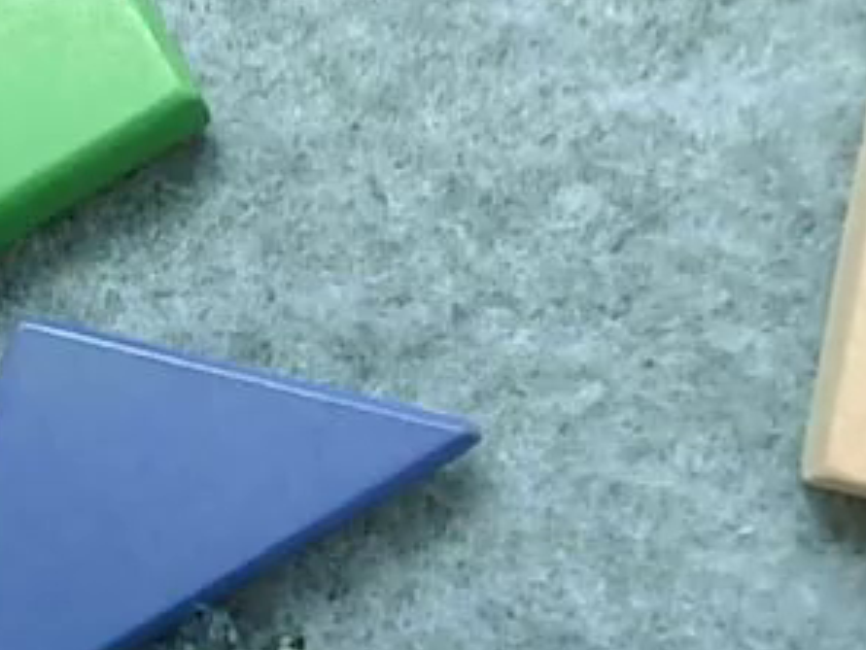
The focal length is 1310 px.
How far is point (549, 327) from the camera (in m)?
0.135
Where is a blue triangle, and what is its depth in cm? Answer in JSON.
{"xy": [150, 499], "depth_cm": 12.7}
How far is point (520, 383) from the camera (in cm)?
13.5
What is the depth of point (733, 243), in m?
0.134
